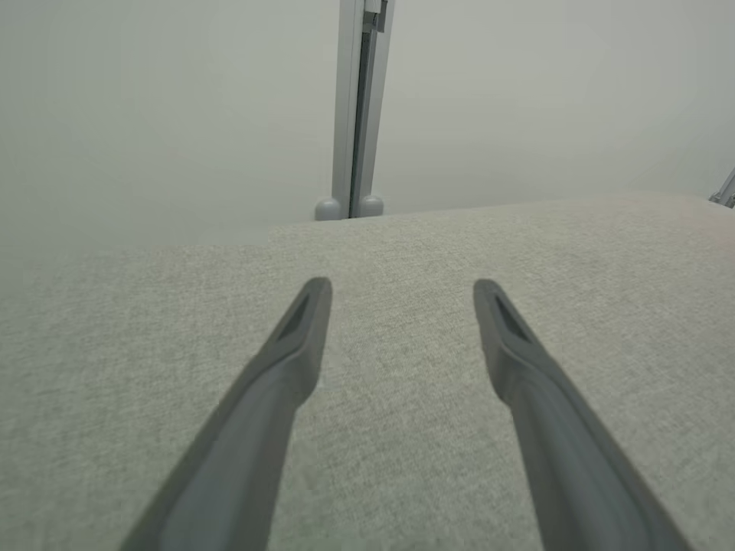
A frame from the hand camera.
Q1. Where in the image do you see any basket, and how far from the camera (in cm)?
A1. I can't find the basket in this picture.

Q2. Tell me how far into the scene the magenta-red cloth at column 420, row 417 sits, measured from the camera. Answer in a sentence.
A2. No magenta-red cloth in view, so I can't say.

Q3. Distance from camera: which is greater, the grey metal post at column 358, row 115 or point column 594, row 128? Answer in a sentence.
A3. Given the grey metal post at column 358, row 115 and point column 594, row 128, the farther one from the lens is point column 594, row 128.

